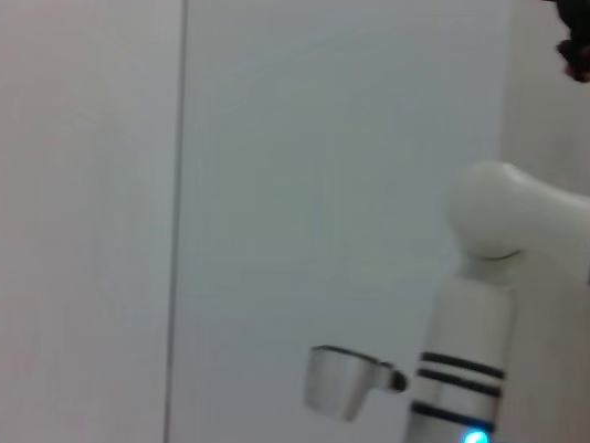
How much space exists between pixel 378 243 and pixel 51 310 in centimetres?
38.5

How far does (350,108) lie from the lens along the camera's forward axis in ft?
2.634

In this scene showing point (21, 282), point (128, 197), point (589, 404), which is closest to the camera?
point (21, 282)

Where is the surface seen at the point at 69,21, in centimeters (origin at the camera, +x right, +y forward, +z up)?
(-20.0, 59.7, 17.7)

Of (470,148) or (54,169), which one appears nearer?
(54,169)

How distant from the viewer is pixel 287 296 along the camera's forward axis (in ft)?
2.725

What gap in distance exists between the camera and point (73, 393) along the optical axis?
2.141 ft

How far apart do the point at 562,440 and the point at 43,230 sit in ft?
5.073

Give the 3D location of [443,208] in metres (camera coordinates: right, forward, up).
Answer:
(0.175, 0.799, 0.016)

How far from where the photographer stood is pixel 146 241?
771mm

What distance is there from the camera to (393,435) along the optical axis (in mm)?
831

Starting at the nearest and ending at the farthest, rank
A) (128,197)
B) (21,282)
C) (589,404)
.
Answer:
(21,282) → (128,197) → (589,404)

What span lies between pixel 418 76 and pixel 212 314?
38.1 cm

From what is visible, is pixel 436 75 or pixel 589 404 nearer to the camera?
pixel 436 75

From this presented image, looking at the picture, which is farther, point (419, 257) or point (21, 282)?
point (419, 257)

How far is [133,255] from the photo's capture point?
74.5cm

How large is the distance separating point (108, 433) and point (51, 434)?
4.25 inches

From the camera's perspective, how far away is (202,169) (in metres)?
0.827

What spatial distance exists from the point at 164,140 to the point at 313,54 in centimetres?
20.4

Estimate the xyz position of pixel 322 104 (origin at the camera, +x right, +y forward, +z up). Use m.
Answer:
(0.032, 0.806, 0.140)

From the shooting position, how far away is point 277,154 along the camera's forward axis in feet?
2.681

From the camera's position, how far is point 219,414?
2.780 ft

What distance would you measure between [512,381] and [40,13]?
1506mm
